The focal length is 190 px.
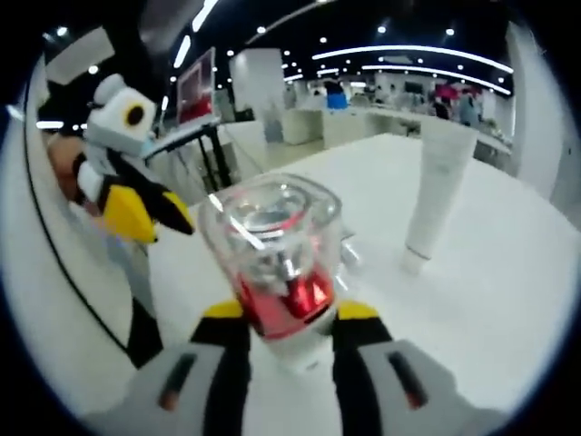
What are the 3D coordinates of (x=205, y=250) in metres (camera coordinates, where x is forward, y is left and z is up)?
(0.298, 0.147, -0.059)

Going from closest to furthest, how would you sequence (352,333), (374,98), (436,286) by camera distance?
(352,333)
(436,286)
(374,98)

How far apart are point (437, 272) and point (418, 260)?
0.048m

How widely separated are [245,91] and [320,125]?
6.437 ft

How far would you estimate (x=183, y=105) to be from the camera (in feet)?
1.866

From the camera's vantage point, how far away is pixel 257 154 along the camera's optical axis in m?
2.014

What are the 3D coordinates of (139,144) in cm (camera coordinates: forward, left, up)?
(14.9, 16.9, 7.9)

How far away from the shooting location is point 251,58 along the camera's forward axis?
317.8 centimetres

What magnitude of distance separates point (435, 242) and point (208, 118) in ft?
1.994

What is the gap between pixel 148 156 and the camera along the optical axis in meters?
0.362

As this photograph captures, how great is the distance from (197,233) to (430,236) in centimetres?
38.2

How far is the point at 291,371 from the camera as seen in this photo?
13.6 cm

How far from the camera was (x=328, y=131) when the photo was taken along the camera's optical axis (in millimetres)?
2783

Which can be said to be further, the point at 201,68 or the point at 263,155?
the point at 263,155

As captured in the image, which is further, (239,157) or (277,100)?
(277,100)

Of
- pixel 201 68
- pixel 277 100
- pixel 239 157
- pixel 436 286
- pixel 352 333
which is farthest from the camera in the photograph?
pixel 277 100

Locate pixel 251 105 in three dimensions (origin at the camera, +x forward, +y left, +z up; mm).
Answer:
(3763, 930, 2522)

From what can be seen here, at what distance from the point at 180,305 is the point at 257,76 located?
15.414ft

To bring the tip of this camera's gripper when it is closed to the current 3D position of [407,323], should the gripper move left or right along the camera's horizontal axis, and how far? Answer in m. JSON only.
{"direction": "right", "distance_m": 0.116}

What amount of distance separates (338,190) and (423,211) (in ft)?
0.819

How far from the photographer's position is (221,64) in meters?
3.571

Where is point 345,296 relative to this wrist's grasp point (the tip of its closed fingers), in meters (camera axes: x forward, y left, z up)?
(0.065, -0.049, -0.035)

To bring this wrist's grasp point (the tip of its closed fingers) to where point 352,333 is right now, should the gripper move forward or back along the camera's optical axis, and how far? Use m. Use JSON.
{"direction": "back", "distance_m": 0.058}

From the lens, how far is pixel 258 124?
185.9 centimetres

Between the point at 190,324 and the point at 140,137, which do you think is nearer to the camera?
the point at 140,137

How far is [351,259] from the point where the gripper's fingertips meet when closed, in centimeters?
11.8

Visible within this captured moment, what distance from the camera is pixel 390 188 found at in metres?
0.394
